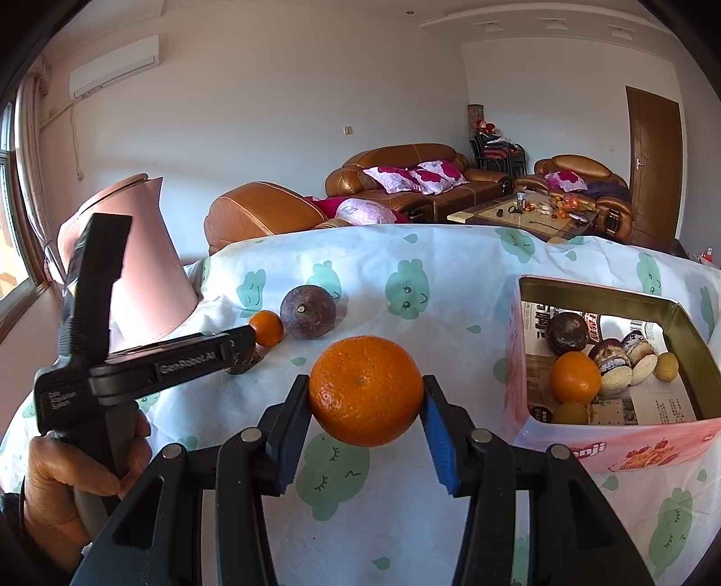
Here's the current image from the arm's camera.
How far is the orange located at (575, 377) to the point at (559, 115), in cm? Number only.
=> 444.7
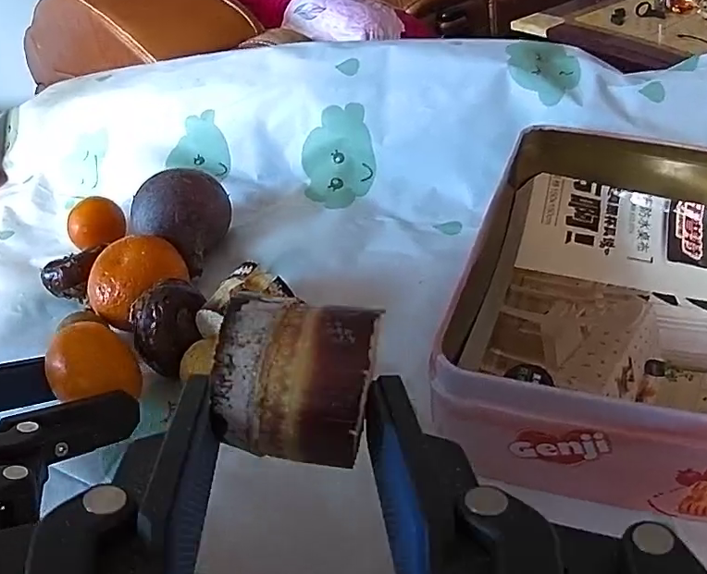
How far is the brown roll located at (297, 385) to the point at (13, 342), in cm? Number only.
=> 21.8
